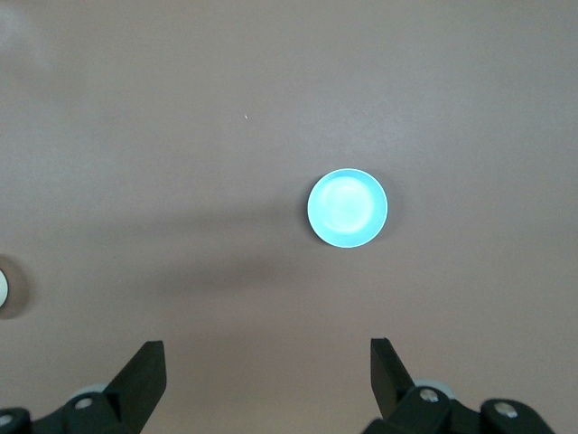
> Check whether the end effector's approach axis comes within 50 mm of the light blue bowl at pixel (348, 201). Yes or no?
no
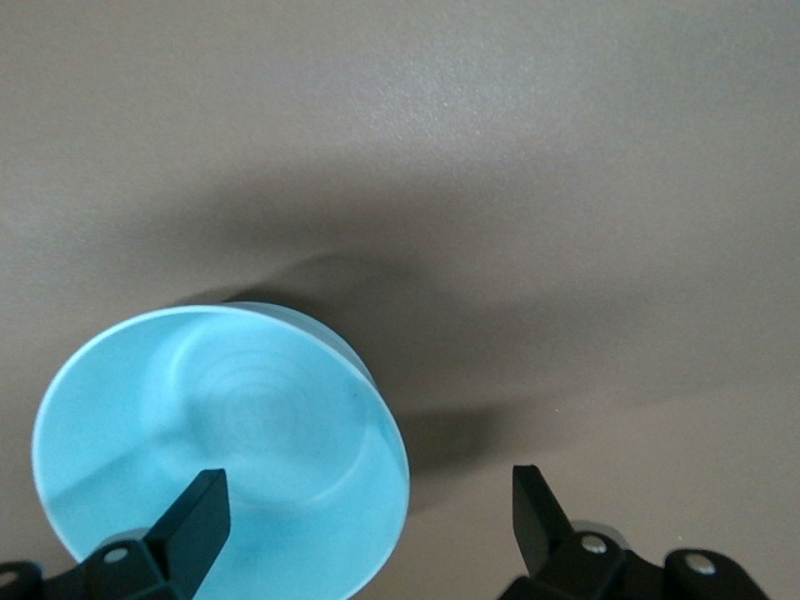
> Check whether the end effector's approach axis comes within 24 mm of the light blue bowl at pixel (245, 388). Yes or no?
no
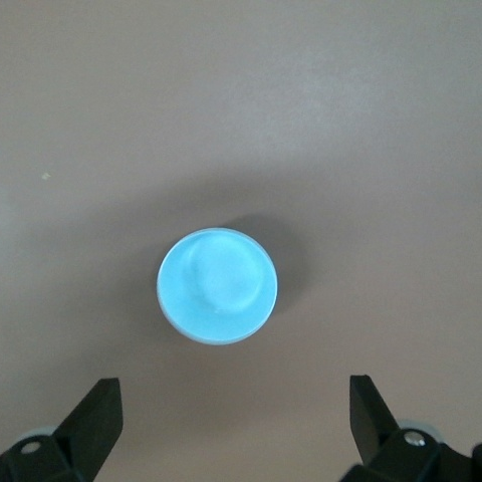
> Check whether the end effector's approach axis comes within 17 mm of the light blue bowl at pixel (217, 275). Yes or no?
no
